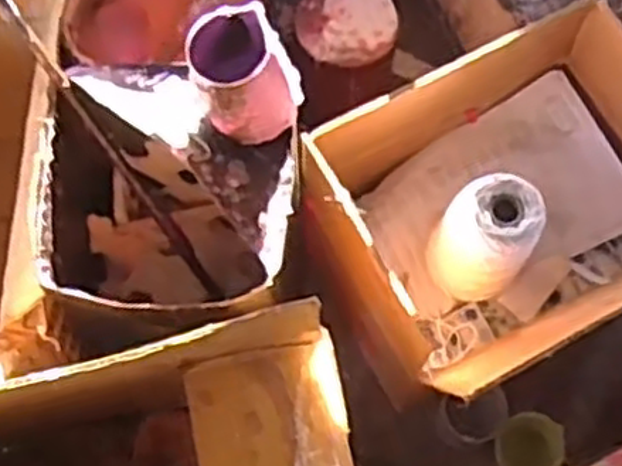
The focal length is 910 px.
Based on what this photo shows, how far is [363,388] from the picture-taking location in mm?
1090

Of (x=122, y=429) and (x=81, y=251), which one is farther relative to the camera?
(x=81, y=251)

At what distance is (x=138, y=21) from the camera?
45.62 inches

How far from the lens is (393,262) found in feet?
3.207

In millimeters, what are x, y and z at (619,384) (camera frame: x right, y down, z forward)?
(376, 185, 1108)

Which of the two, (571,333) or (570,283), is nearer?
(571,333)

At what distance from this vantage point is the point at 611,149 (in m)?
1.003

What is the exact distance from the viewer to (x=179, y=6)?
117.9 centimetres

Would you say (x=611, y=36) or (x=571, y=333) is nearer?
(x=571, y=333)

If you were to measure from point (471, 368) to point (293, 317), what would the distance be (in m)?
0.232

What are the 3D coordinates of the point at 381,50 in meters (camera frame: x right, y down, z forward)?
(0.085, -0.219, 1.084)

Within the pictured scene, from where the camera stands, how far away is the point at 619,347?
3.656ft

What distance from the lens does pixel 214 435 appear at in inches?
27.88

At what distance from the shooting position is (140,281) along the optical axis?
3.260 feet

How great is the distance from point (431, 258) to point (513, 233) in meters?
0.150

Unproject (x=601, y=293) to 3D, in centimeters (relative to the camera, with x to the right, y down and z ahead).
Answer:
(29.4, 6.2, 91.8)

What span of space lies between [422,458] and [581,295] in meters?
0.273

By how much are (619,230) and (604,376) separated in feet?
0.724

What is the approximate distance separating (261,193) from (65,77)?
8.76 inches

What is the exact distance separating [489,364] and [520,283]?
0.497 ft

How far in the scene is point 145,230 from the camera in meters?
1.051
